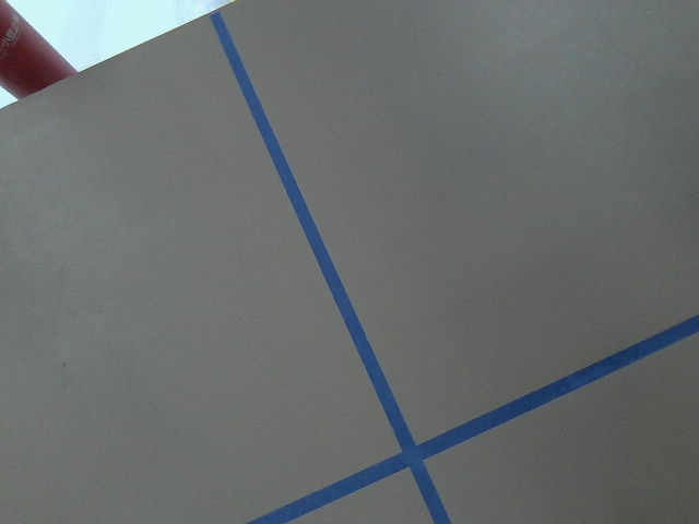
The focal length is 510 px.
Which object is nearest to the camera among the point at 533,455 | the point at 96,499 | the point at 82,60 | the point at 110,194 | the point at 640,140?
the point at 533,455

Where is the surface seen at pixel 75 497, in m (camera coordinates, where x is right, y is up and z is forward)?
(-0.192, -0.162, 0.353)

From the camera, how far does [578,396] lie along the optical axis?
1.099ft

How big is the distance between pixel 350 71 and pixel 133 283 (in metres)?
0.240

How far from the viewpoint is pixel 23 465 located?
36.3cm

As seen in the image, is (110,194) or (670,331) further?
(110,194)

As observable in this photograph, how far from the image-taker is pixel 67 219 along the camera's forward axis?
16.09 inches

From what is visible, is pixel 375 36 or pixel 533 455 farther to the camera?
pixel 375 36

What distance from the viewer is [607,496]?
31.9 centimetres

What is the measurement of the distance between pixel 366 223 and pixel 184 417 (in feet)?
0.629

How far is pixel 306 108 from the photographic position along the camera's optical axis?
0.411 meters

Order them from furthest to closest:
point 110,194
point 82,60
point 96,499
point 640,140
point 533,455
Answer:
point 82,60 > point 110,194 > point 640,140 > point 96,499 > point 533,455

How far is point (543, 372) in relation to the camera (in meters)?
0.341

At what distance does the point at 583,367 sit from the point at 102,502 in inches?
13.46

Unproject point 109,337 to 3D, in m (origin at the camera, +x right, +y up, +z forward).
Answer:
(-0.180, -0.055, 0.380)

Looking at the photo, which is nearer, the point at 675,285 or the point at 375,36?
the point at 675,285

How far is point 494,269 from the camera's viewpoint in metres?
0.362

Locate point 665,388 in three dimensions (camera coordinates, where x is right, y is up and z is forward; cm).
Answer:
(20.6, -8.0, 33.1)

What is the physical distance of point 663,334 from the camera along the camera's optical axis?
33.9 centimetres

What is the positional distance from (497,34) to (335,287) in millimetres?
244

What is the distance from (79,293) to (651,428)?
0.417m

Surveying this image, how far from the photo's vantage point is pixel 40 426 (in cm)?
36.9

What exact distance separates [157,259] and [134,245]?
0.076ft
